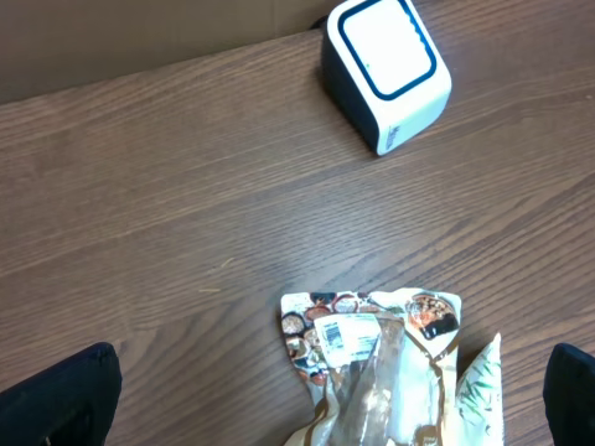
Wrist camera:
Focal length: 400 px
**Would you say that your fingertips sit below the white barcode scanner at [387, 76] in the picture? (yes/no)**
Yes.

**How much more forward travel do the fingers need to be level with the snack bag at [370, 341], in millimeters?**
171 mm ahead.

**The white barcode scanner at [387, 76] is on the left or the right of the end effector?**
Right, I think.

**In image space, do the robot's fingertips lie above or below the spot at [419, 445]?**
In the image, the robot's fingertips are above the spot at [419, 445].

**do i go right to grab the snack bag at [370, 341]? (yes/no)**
Yes.

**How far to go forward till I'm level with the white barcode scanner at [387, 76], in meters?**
Looks like 0.301 m.

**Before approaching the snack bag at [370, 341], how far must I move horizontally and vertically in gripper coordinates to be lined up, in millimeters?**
You'd move 34 mm right and 148 mm down.

